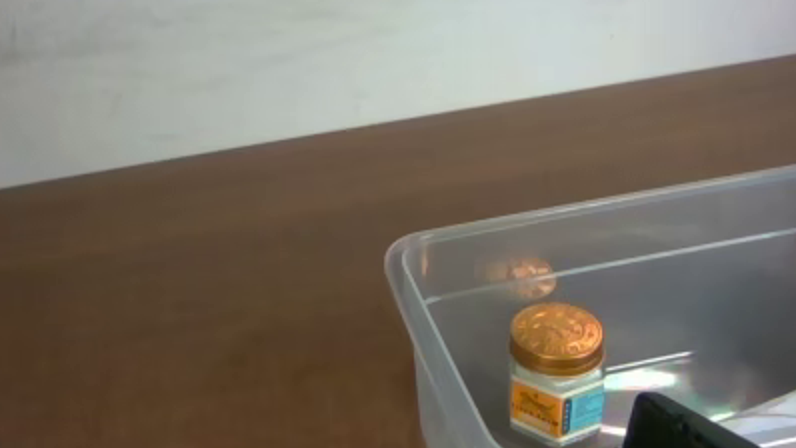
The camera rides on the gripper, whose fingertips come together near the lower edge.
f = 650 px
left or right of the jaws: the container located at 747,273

right

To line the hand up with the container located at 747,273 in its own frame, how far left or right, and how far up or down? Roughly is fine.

right: 0.21 metres and down: 0.10 metres

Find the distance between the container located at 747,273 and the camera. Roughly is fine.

0.32 metres

